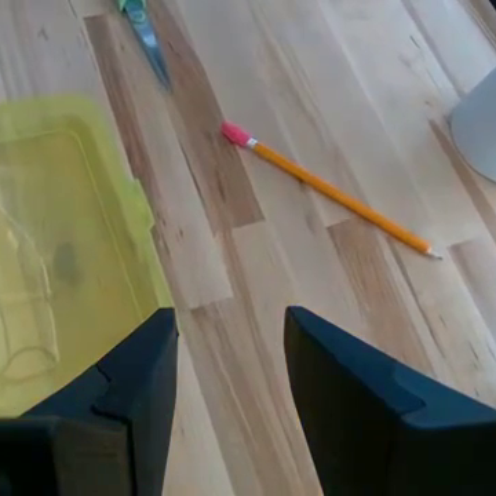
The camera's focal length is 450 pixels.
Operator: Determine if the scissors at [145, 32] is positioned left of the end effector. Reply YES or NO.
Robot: YES
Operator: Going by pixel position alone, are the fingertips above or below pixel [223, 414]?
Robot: above
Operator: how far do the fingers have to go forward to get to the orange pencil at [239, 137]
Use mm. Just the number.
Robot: 285
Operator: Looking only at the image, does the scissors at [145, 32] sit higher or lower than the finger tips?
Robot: higher
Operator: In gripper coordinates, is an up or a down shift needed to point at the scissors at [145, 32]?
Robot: up
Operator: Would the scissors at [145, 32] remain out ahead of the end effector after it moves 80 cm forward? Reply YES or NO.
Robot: NO
